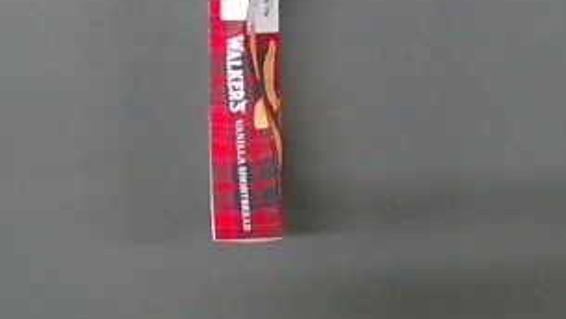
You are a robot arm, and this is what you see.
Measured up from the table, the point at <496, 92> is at 0.0 cm.
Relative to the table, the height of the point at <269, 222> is 8.5 cm.
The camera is 51.0 cm above the table.
